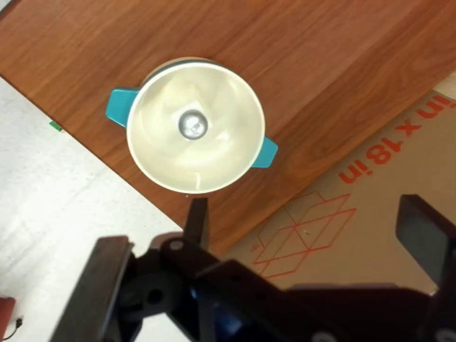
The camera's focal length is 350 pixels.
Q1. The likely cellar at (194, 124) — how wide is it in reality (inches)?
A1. 0.9 in

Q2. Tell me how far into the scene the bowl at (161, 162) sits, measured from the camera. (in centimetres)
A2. 36.2 cm

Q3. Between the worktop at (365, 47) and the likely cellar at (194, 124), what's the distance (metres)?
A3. 0.221 m

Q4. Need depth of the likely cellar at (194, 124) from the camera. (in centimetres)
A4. 28.8 cm

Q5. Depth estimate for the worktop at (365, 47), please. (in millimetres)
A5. 382 mm

